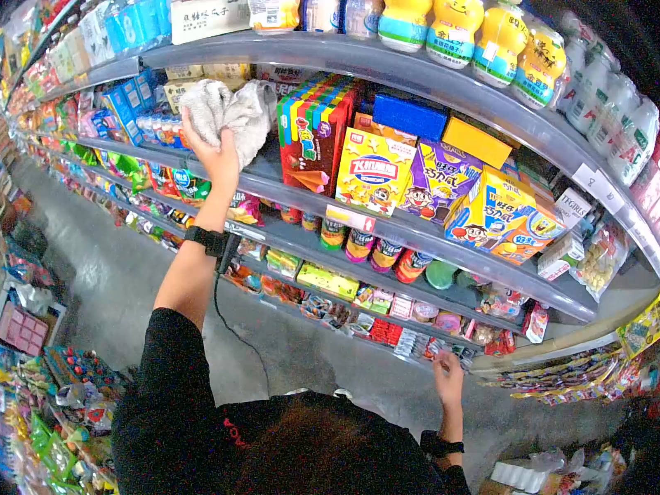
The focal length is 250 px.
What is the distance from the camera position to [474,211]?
1.180 ft

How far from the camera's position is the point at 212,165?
12.90 inches

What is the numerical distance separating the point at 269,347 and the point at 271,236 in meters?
0.78

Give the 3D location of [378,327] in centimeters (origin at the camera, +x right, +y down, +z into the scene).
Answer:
(21.9, 35.2, 107.8)

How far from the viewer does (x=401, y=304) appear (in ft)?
3.04

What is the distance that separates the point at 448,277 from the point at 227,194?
0.59 m

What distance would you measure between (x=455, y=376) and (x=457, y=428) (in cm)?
10.9

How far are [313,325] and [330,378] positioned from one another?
0.31 meters

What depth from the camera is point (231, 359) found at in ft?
4.04

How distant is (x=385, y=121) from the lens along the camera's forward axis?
1.114 feet

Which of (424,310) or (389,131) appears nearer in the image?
(389,131)

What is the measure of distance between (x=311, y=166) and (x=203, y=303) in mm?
277

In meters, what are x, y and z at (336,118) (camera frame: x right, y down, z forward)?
(0.012, -0.179, 0.321)

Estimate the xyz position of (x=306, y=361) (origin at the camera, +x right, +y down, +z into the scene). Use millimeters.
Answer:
(-112, 581, 1202)

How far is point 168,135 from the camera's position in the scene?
19.16 inches

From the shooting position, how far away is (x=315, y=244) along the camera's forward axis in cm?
70.9

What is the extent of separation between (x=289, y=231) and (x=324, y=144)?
1.270 feet

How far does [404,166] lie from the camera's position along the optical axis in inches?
13.88

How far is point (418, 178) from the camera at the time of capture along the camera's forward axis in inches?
15.37
